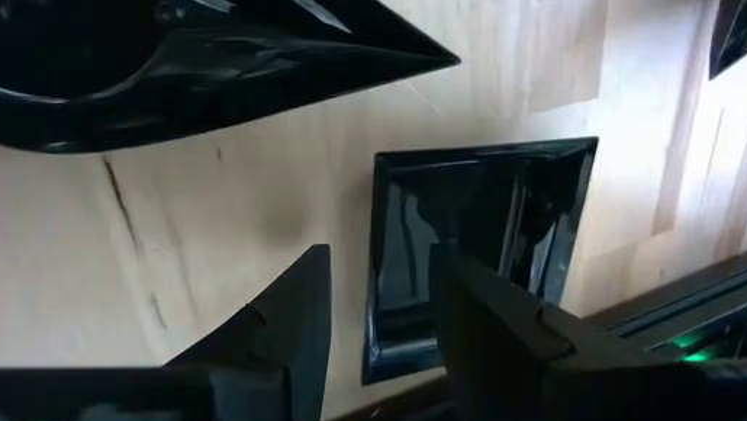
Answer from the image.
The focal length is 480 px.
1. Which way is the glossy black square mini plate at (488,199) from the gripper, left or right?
Right.
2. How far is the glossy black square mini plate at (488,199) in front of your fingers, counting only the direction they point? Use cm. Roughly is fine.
Around 3 cm.
